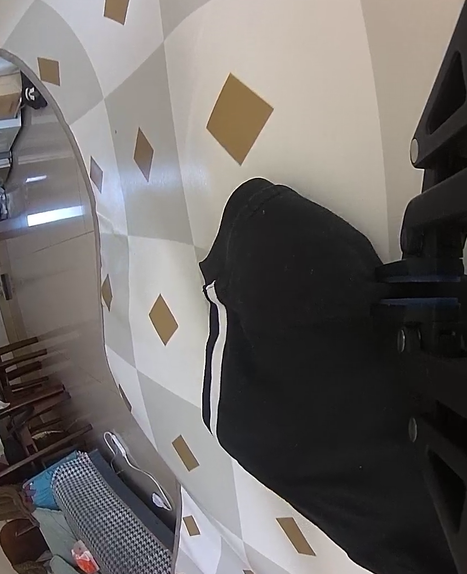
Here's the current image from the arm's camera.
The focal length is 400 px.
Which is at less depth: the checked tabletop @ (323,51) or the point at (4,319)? checked tabletop @ (323,51)
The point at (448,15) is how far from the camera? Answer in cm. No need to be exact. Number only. 12
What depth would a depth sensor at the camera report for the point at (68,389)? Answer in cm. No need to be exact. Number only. 241
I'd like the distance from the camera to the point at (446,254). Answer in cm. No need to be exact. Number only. 9
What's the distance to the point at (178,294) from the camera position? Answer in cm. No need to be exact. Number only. 40
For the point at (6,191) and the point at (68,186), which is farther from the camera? point at (6,191)
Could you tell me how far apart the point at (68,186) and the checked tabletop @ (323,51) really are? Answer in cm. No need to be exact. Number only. 162
